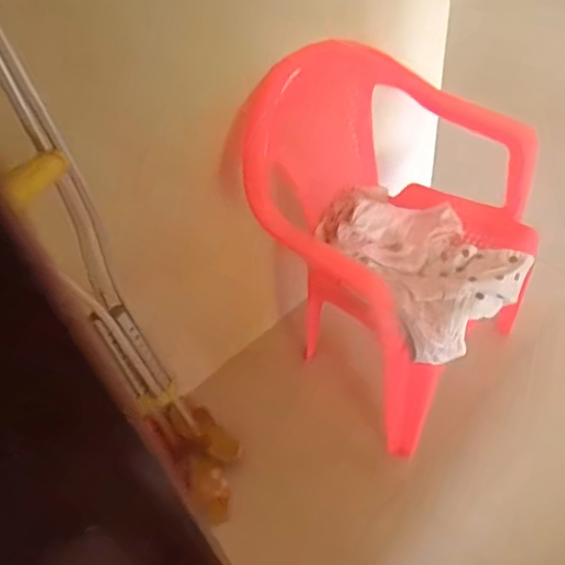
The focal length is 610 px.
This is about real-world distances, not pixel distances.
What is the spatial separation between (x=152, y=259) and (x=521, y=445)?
3.789 feet

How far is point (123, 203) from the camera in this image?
5.848 ft

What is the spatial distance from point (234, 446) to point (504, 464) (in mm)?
647

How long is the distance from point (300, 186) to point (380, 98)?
21.13 inches

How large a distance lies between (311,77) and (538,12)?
1.678 m

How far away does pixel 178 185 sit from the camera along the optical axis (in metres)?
1.844

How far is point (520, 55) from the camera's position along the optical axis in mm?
2283

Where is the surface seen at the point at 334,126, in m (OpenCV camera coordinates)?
(0.113, -0.336, 1.305)

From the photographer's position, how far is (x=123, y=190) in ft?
5.789

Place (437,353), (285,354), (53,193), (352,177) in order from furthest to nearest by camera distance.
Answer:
(285,354) → (352,177) → (437,353) → (53,193)

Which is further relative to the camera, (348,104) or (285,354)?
(285,354)

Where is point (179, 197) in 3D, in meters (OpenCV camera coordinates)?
(-0.311, -0.258, 1.838)

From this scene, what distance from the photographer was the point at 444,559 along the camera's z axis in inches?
51.24

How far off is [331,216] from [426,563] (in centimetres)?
77.2

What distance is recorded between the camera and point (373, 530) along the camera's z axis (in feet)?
4.684

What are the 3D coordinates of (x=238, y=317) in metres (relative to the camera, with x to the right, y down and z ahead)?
(-0.125, 0.099, 1.739)

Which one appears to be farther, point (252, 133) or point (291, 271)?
point (291, 271)

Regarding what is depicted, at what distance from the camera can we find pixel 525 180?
1294mm

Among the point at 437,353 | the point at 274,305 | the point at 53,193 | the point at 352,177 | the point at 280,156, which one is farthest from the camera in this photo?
the point at 274,305

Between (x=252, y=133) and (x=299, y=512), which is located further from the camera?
(x=299, y=512)

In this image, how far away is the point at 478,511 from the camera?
4.502ft

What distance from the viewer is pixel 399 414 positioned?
129.4 cm

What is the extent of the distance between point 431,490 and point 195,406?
1.952 ft
